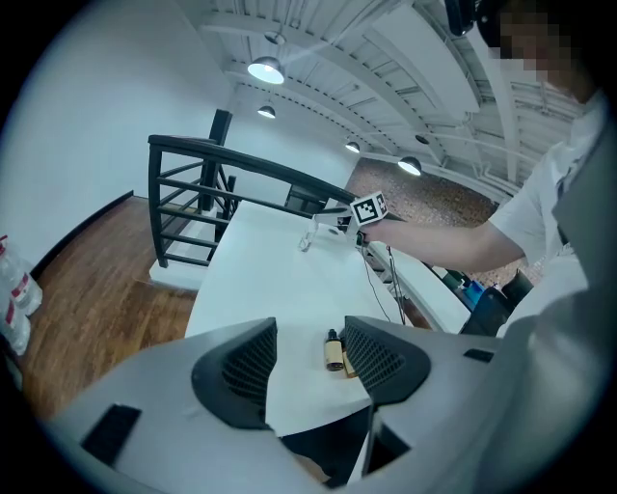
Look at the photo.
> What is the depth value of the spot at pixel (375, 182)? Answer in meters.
4.952 meters.
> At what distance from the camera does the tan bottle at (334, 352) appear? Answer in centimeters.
22.8 centimeters.
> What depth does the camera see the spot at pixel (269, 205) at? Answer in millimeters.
801 millimeters.
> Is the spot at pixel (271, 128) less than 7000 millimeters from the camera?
Yes.
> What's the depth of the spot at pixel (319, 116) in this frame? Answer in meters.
4.418 meters.
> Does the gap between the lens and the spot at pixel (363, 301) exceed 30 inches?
No.
